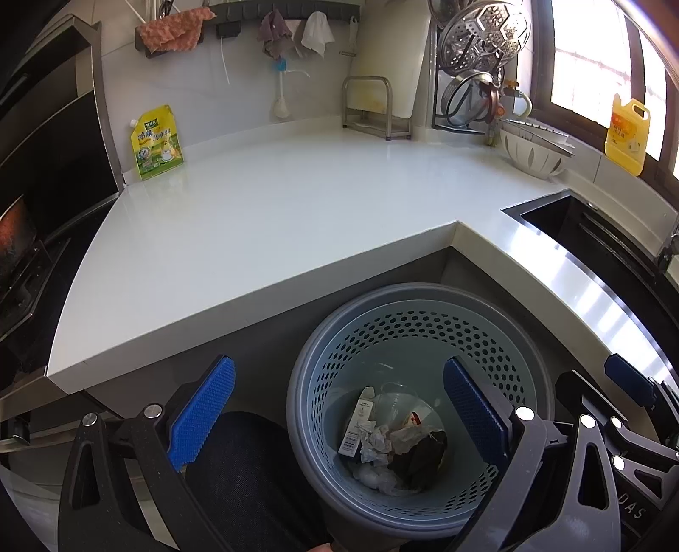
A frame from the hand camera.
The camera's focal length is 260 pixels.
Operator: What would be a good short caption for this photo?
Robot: A gripper's view of a tidy kitchen counter with a waste bin beneath it.
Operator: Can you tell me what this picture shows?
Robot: It shows a kitchen corner with a white countertop, a stove on the left, a dark sink on the right, and a perforated bin with some trash in it below, with gripper jaws in the foreground.
Operator: Does the dark wad seen at (423, 460) lie farther from the camera than the yellow-green pouch seen at (157, 142)?
Robot: No.
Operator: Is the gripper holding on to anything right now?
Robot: No, the gripper's jaws are open and nothing is held between them.
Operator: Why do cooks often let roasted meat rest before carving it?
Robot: Resting helps the meat keep more of its juices when it is cut.
